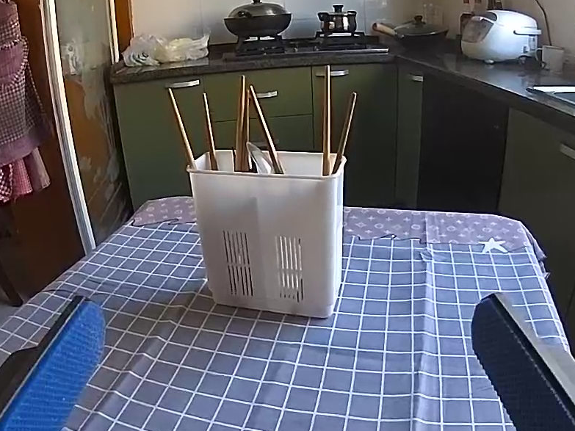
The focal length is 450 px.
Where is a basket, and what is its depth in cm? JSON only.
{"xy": [271, 232], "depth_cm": 41.6}
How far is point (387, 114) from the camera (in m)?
2.023
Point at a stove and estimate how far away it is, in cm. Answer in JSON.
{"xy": [341, 43], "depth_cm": 208.7}
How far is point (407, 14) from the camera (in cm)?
237.5
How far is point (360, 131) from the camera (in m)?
2.046
